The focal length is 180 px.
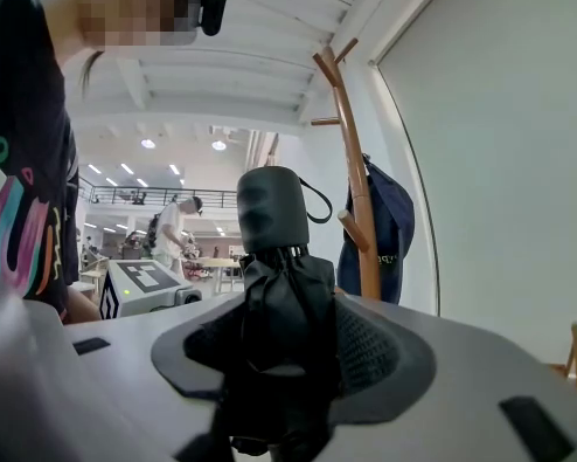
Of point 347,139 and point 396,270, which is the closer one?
point 396,270

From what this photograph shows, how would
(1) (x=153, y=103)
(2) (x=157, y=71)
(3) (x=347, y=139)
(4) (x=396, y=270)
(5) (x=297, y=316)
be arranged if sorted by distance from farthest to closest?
(1) (x=153, y=103)
(2) (x=157, y=71)
(3) (x=347, y=139)
(4) (x=396, y=270)
(5) (x=297, y=316)

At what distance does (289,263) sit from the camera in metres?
0.10

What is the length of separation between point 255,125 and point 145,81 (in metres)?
1.50

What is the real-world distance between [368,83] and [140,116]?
2.58 m

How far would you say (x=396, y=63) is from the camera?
2.794 ft

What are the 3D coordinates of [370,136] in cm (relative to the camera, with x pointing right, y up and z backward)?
(54.5, 60.9, -99.0)

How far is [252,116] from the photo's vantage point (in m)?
1.91

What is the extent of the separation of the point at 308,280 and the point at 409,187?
1.05m

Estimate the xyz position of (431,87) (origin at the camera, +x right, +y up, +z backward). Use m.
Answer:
(0.882, 0.840, -0.675)

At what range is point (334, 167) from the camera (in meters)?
1.49

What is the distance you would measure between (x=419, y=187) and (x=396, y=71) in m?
0.93

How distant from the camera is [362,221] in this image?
0.974ft

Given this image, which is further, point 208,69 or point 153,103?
point 153,103

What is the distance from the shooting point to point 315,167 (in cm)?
184.4

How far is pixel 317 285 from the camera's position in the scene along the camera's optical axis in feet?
0.34

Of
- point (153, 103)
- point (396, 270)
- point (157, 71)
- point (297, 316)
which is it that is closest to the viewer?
point (297, 316)

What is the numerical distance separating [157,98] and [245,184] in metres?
2.74

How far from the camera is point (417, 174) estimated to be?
895mm

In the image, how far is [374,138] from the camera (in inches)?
37.79

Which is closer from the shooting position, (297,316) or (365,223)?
(297,316)

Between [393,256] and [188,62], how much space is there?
2385mm

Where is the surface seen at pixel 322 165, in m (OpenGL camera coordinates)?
(0.352, 0.659, -1.690)
